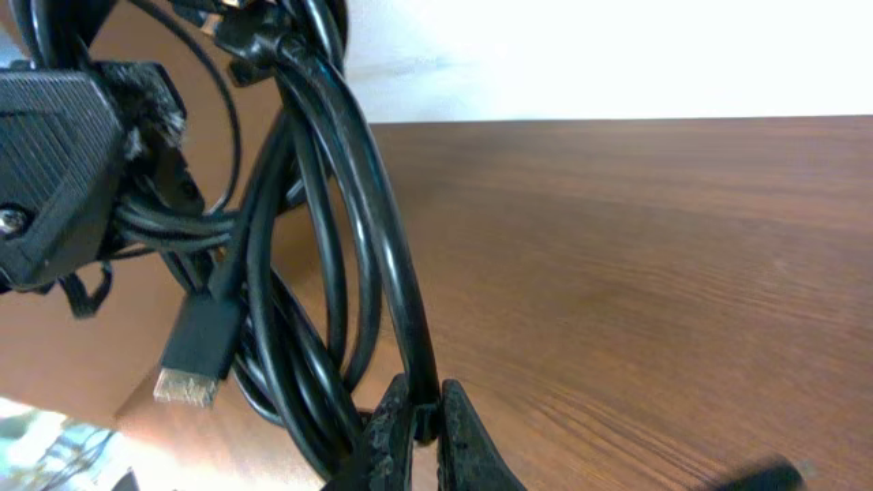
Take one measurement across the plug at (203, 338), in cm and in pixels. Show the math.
Actual span ≈ 2.6 cm
Opposite edges: (183, 401), (217, 299)
Span in pixels = √((217 - 183)² + (401 - 299)²) = 108 px
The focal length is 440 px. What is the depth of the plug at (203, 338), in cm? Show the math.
Depth = focal length × actual span / span in pixels = 440 × 2.6 / 108 = 10.6 cm
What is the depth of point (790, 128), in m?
0.478
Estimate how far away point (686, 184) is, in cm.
50.3
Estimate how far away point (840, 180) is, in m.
0.417
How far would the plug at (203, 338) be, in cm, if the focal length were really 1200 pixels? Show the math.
Depth = focal length × actual span / span in pixels = 1200 × 2.6 / 108 = 28.9 cm
